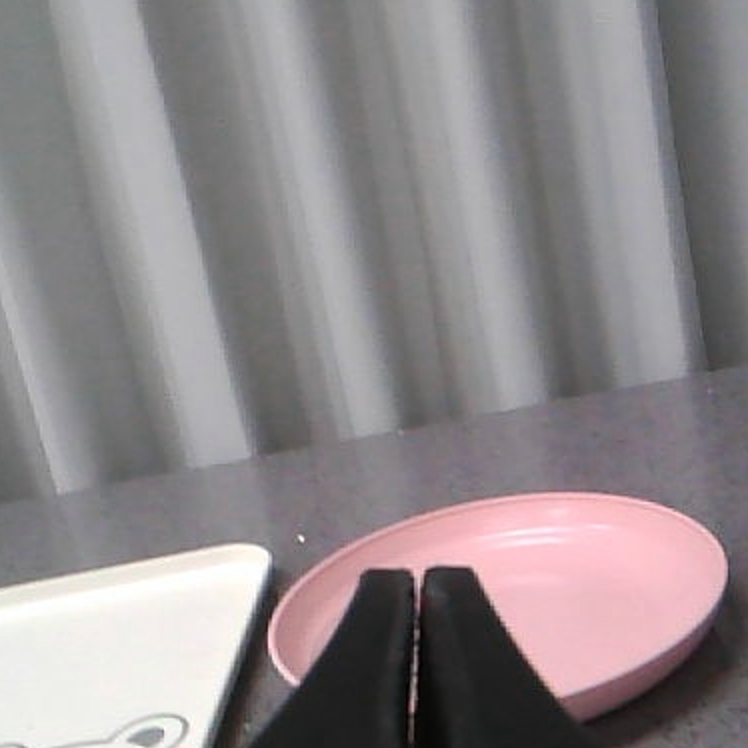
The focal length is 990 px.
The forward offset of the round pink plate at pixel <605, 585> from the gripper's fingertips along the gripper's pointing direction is 284 mm.
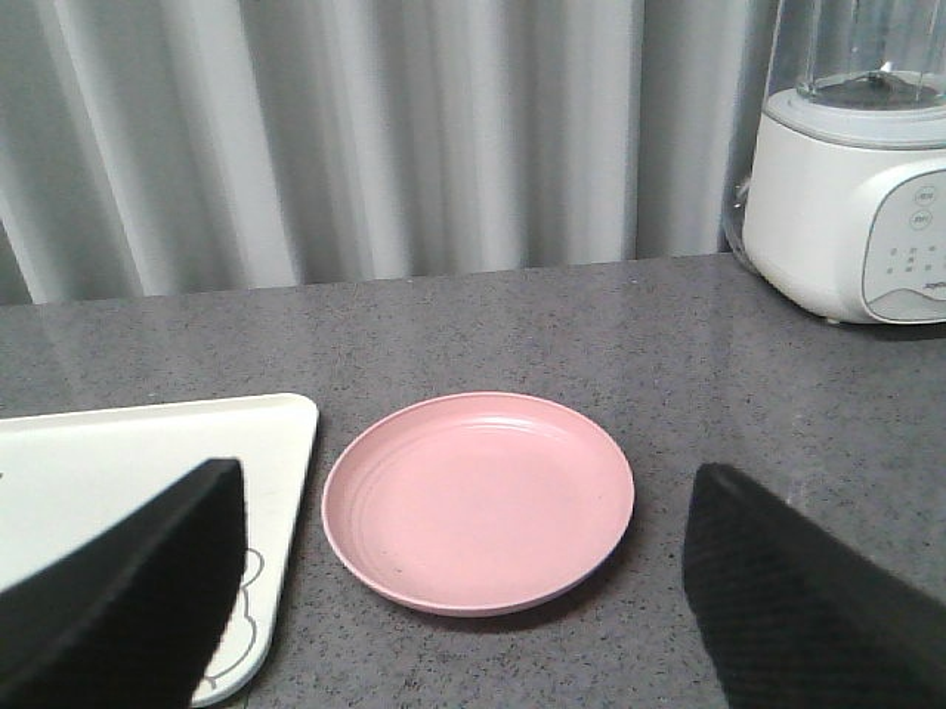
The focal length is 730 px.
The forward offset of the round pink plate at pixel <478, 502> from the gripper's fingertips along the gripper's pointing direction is 308 mm.
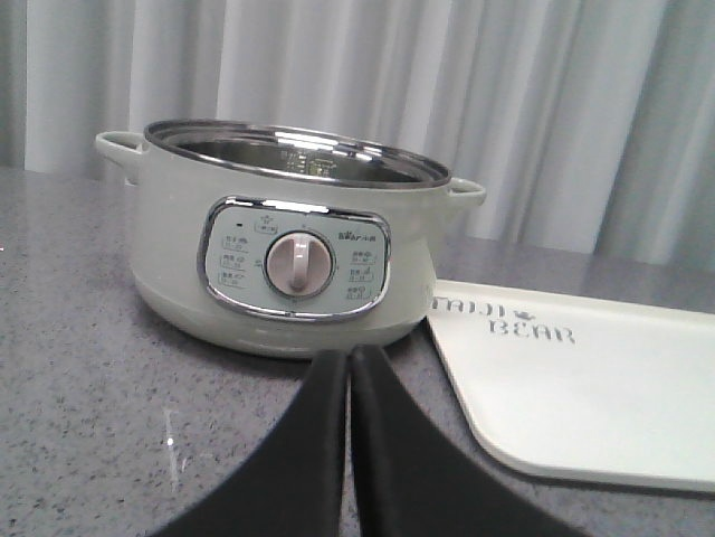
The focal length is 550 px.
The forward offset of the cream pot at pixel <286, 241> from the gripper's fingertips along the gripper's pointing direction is 200 mm.
